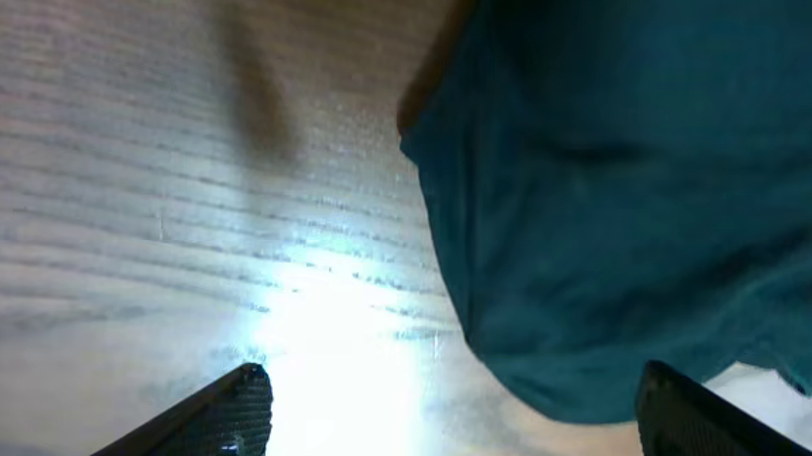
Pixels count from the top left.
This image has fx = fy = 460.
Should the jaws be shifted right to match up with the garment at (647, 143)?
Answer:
Yes.
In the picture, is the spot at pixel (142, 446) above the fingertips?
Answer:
No.
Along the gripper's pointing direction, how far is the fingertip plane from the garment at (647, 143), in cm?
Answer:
9.5 centimeters.
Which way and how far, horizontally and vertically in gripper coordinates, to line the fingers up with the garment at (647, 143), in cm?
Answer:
Right: 7.5 centimeters and up: 2.4 centimeters.
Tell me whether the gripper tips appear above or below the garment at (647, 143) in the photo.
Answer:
Below.
